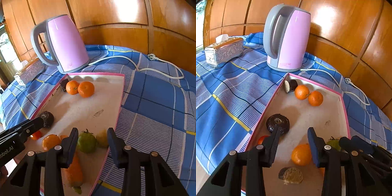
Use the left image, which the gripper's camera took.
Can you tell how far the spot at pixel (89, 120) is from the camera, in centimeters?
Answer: 18.6 centimeters
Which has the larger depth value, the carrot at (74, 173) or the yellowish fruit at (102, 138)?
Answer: the yellowish fruit
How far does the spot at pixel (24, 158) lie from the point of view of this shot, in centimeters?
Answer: 4.7 centimeters
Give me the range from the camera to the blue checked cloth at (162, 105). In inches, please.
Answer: 7.3 inches
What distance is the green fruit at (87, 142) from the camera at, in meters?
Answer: 0.128 meters
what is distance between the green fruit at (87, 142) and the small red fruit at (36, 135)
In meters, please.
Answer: 0.122 meters
